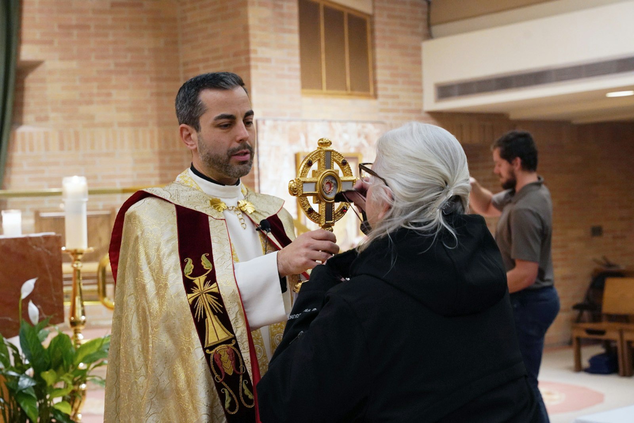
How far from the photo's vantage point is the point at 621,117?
9102mm

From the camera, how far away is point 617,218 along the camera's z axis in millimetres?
9969

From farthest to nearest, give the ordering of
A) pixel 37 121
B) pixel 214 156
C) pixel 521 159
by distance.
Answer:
pixel 37 121
pixel 521 159
pixel 214 156

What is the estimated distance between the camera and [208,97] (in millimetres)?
2281

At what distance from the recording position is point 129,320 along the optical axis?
2.17 meters

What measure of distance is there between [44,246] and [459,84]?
534 centimetres

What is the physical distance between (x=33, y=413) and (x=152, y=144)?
4.91m

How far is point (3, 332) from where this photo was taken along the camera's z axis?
334cm

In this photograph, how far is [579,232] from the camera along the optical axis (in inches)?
379

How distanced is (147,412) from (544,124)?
809cm

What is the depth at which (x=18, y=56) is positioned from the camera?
7066 mm

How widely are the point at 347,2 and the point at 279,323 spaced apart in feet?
18.9

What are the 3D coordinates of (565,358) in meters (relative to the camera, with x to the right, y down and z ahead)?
(2.88, 1.71, 8.55)

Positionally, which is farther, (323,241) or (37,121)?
(37,121)

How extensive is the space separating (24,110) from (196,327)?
5.87 metres

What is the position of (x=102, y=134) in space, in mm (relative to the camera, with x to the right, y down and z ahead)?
(-2116, -762, 7289)

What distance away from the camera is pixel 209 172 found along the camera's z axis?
2344mm

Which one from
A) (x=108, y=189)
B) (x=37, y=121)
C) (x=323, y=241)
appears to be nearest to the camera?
(x=323, y=241)

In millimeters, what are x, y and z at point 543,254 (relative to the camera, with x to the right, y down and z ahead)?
(1301, 245, 4238)

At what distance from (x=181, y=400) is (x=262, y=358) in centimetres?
30

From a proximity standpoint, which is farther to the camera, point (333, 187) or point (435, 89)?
point (435, 89)

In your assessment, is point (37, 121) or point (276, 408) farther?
point (37, 121)

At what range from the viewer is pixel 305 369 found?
5.04ft
